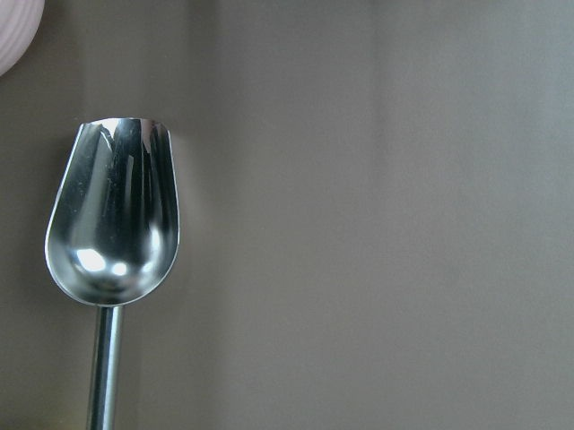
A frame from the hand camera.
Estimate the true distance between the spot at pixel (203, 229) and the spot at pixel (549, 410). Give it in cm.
32.9 cm
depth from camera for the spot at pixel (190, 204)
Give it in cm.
34.3 cm
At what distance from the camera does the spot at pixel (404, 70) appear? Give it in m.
0.340 m
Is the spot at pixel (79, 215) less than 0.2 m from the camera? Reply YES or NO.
NO
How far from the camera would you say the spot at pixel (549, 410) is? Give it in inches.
13.7 in
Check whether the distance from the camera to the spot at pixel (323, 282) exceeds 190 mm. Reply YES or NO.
YES
